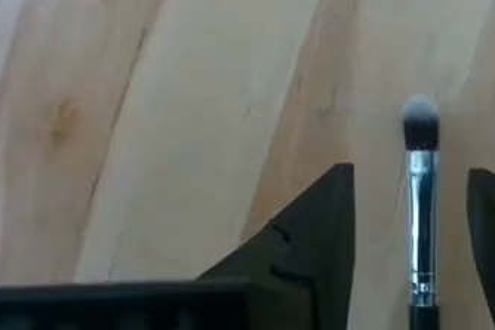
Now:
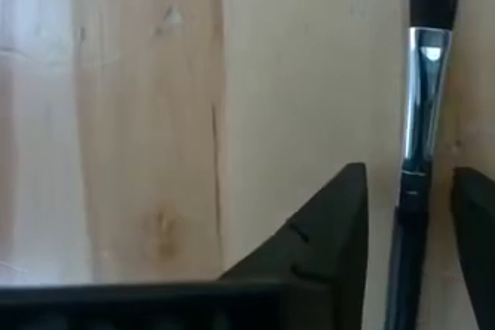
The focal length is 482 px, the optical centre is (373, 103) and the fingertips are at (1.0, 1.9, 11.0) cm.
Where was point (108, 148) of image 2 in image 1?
[40, 37]
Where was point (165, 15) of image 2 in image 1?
out of view
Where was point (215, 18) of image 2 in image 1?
out of view
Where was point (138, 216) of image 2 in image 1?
[42, 102]
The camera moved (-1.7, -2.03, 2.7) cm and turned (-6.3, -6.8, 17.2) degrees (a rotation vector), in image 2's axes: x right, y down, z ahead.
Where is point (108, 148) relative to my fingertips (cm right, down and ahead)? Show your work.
Same point in image 1: (40, 37)
Lens distortion: small
With the camera's turn undone = (40, 37) rotated by (6.3, 6.8, -17.2) degrees = (103, 77)
Disparity in y = 77 - 148 = -71 px
Pixels from centre = 77 - 103 = -26 px
Depth = (focal length * move down - pixels from centre * move ahead) / disparity = (482 * (-2.03) - (-26) * 2.7) / (-71) = (-978.46 - (-70.2)) / (-71) = -908.26 / (-71) = 12.8 cm
Right of the camera = (x - centre x) * depth / focal length = (108 - 373) * 12.8 / 482 = -7.0 cm
Down from the camera = (y - centre y) * depth / focal length = (148 - 103) * 12.8 / 482 = 1.2 cm
From the fingertips = (right, down, depth) - fingertips = (-7.0, 1.2, 12.8) - (1.0, 1.9, 11.0) = (-8.0, -0.7, 1.8) cm
Would closing now pinch that exact spot? no
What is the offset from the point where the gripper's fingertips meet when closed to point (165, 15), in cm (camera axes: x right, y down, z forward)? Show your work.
Same point in image 1: out of view, so can't triangulate
Depth by eye ≈ 11.8 cm
Right of the camera = (x - centre x) * depth / focal length = (165 - 373) * 11.8 / 482 = -5.1 cm
Down from the camera = (y - centre y) * depth / focal length = (15 - 103) * 11.8 / 482 = -2.2 cm
From the fingertips = (right, down, depth) - fingertips = (-5.1, -2.2, 11.8) - (1.0, 1.9, 11.0) = (-6.1, -4.1, 0.8) cm
Would closing now pinch that exact spot? no
